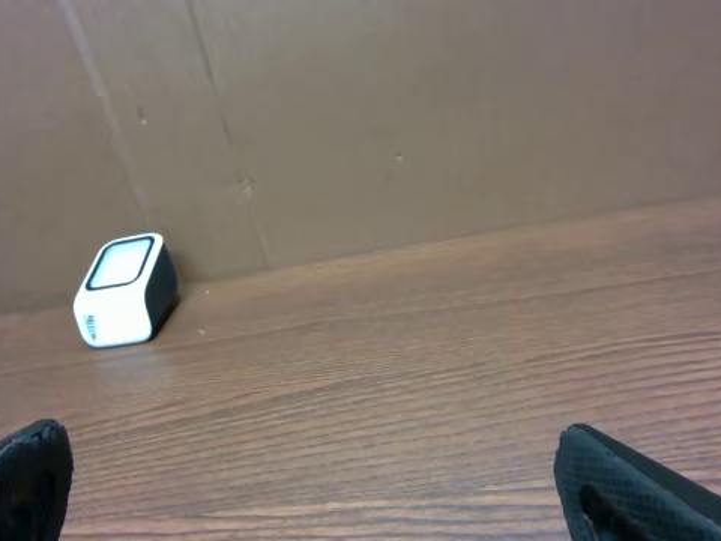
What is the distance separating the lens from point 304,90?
0.551 m

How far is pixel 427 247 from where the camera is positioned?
0.621 m

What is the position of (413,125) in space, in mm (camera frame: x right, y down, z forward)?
(60, -167, 565)

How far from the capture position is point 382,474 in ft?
1.042

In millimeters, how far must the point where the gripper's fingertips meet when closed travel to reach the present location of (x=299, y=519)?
237

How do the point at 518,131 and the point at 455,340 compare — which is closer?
the point at 455,340

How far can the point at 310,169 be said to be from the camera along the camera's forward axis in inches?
23.27

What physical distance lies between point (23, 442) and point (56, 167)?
640 millimetres

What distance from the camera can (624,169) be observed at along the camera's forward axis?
1.907ft

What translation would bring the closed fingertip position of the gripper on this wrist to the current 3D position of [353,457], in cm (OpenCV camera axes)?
(0.2, 9.4, 24.0)

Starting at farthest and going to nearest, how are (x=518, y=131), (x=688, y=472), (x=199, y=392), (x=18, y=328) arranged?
(x=18, y=328) → (x=518, y=131) → (x=199, y=392) → (x=688, y=472)

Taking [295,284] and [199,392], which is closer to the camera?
[199,392]

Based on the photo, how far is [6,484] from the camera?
0.072 meters

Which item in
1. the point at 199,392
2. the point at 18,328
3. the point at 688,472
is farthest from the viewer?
the point at 18,328

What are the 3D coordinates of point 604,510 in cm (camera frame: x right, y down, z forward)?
(4.0, 4.0, 8.3)

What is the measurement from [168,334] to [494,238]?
402 mm

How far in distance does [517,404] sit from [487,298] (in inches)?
5.87

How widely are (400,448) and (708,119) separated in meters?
0.503

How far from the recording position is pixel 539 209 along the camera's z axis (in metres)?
0.606

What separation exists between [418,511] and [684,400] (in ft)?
0.620

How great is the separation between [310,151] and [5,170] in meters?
0.406

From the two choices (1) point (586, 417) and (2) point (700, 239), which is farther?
(2) point (700, 239)

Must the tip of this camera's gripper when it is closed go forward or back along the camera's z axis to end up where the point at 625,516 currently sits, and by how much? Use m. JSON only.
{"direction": "back", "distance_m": 0.017}

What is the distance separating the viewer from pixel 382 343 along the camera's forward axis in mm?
448

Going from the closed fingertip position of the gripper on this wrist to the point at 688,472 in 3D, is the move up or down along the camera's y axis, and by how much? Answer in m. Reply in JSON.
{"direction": "down", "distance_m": 0.078}

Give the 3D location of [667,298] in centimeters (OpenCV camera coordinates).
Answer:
(26.0, 2.4, 43.1)

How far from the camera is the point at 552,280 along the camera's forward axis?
49.4cm
